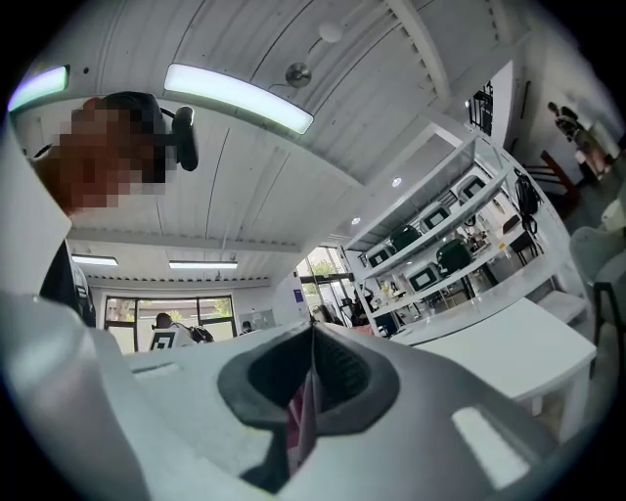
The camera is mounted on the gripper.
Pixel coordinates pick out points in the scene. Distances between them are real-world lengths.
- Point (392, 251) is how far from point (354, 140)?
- 1.45 m.
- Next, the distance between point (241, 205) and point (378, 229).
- 1.77 m.
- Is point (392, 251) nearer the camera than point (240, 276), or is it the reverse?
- Point (392, 251).
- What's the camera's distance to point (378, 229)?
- 1.60 m.
